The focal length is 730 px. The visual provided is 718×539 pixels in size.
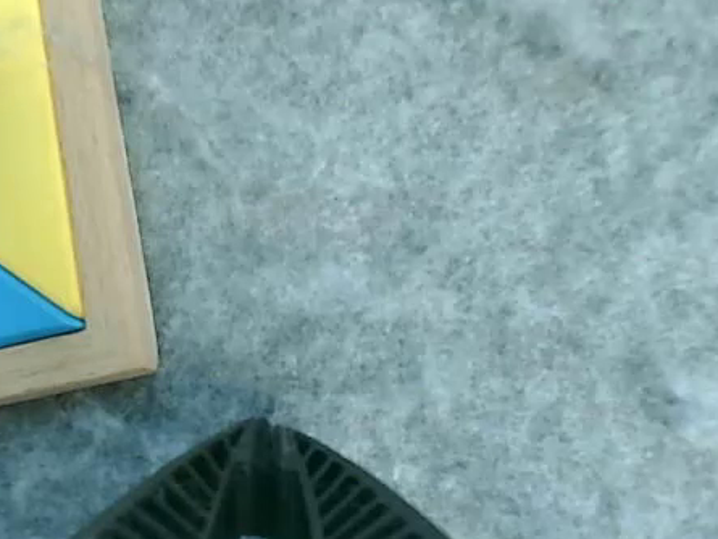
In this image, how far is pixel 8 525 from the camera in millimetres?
133

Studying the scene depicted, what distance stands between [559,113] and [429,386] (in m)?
0.056

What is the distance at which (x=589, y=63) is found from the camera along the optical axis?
0.461 feet

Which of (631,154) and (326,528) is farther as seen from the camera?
(631,154)

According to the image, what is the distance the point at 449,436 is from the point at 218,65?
85 millimetres

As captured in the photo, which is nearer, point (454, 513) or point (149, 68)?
point (454, 513)

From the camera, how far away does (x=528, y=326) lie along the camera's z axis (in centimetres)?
13.3

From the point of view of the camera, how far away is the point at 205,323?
138 mm

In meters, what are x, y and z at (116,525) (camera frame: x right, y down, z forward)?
(-0.032, 0.033, 0.092)

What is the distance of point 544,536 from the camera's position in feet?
0.413

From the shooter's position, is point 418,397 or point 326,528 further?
point 418,397

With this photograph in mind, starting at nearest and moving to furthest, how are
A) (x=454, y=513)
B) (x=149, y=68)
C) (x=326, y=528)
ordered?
(x=326, y=528)
(x=454, y=513)
(x=149, y=68)

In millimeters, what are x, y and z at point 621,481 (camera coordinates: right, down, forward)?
(45, 36, 127)

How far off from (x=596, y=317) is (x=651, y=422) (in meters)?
0.020

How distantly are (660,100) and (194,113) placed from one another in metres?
0.088

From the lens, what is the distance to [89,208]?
0.442ft

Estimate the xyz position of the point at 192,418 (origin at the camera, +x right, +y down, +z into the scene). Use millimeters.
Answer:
(-31, 28, 134)

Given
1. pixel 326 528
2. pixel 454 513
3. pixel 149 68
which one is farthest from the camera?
pixel 149 68

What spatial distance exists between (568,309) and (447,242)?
25 millimetres

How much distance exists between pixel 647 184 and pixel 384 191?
4.7 cm

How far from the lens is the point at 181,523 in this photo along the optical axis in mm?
95

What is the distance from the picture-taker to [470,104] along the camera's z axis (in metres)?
0.141

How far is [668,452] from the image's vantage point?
0.127m
